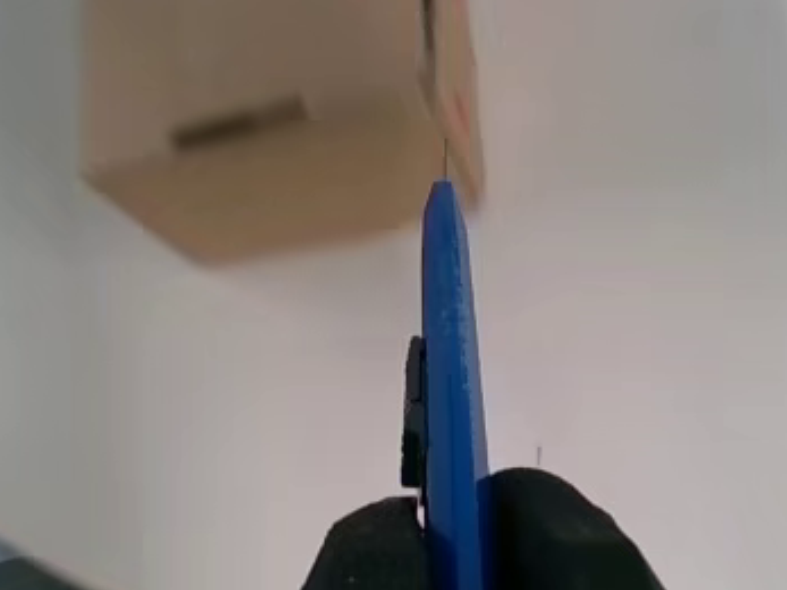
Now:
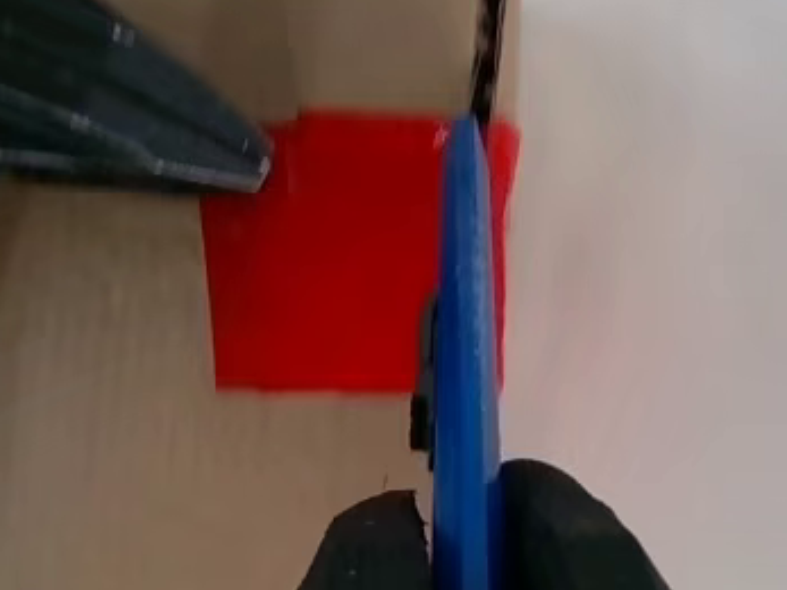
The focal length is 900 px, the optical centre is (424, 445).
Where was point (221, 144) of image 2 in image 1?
out of view
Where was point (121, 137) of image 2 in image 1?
out of view
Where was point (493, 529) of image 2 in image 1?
on the gripper
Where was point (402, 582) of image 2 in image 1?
on the gripper
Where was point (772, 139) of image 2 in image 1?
out of view
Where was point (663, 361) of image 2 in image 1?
[624, 30]
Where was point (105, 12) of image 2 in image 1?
out of view
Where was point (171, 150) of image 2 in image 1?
out of view
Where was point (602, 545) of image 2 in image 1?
on the gripper
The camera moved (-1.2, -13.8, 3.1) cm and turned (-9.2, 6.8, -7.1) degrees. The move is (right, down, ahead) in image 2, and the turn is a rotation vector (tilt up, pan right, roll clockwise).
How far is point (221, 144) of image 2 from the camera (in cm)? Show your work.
Match in image 1: out of view, so can't triangulate
Depth by eye ≈ 12.9 cm
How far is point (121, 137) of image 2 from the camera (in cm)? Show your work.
Match in image 1: out of view, so can't triangulate
Depth by eye ≈ 12.5 cm
